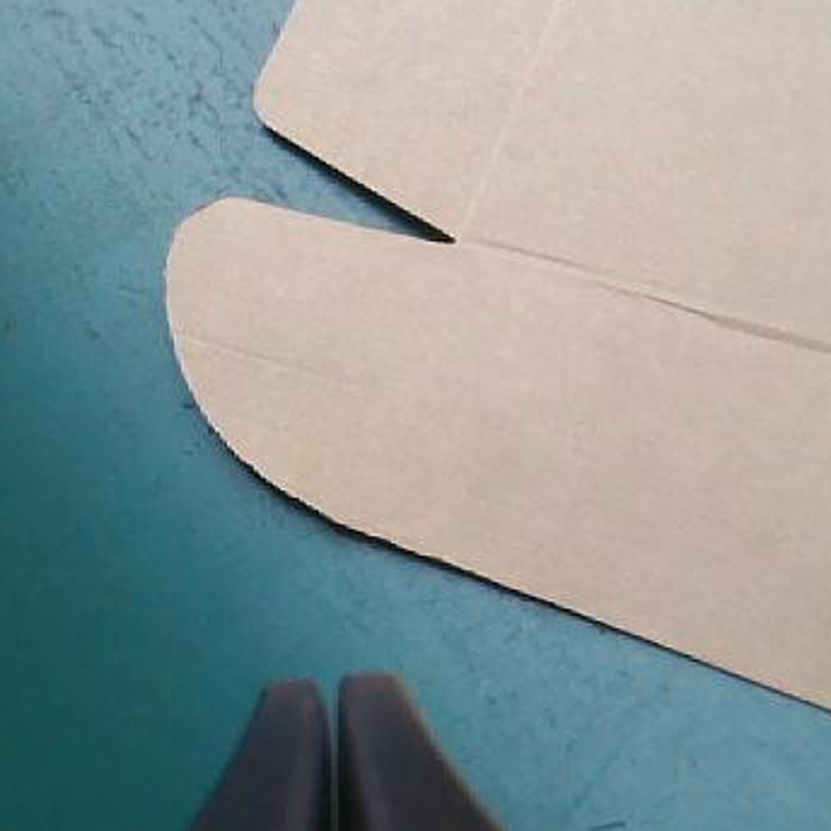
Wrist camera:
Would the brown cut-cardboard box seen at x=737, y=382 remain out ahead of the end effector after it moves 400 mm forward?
no
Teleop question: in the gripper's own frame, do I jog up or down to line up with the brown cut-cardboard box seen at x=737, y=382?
down
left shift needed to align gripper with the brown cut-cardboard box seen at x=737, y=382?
no
